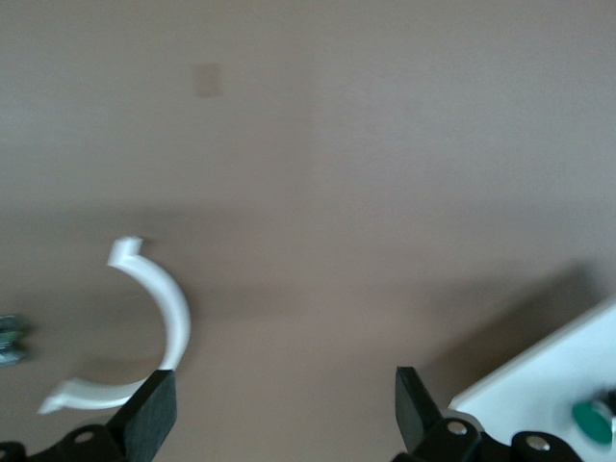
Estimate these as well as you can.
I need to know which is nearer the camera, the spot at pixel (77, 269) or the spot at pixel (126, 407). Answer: the spot at pixel (126, 407)
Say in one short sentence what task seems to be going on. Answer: The gripper seems to be handling or reaching for an item on a plain surface, though the exact task is unclear.
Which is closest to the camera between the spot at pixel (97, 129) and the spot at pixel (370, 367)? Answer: the spot at pixel (97, 129)
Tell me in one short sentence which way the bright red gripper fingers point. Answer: The gripper fingers are black, not red, and they point up into the view from the bottom edge.
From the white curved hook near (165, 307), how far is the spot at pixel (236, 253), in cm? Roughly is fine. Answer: 9 centimetres
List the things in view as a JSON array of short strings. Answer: ["white curved piece", "two black gripper fingers", "white flat object with a straight edge", "round green item", "small dark green item at the left edge", "beige surface"]
